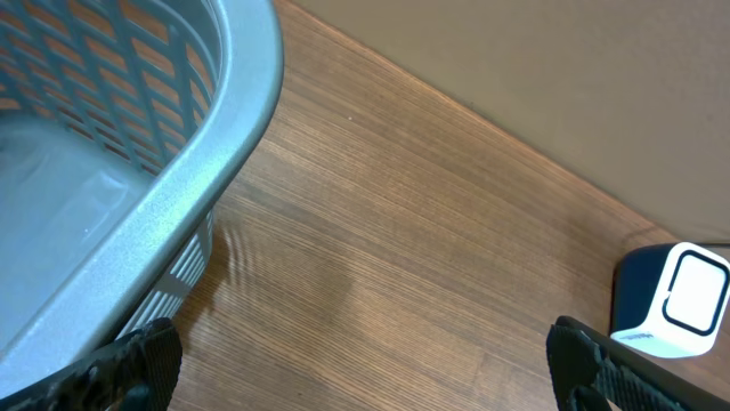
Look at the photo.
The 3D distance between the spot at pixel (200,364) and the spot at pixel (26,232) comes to 18.9 cm.
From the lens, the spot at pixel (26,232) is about 31.9 cm away.
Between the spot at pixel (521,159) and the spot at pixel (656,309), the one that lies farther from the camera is the spot at pixel (521,159).
